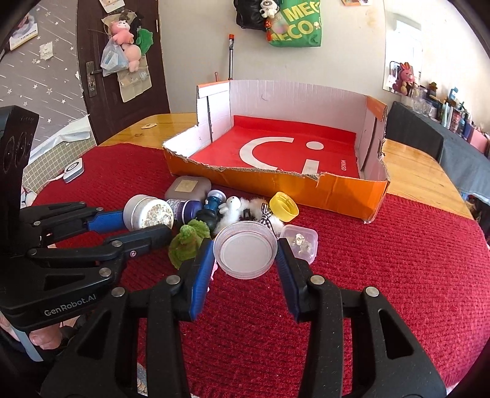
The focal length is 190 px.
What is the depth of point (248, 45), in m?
1.006
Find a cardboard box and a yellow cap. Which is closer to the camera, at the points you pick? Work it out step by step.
Cardboard box: at (320, 105), depth ≈ 30.2 cm
Yellow cap: at (283, 206), depth ≈ 18.1 cm
Depths: 18.1 < 30.2
Closer to the camera: yellow cap
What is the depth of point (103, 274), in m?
0.067
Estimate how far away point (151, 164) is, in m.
0.298
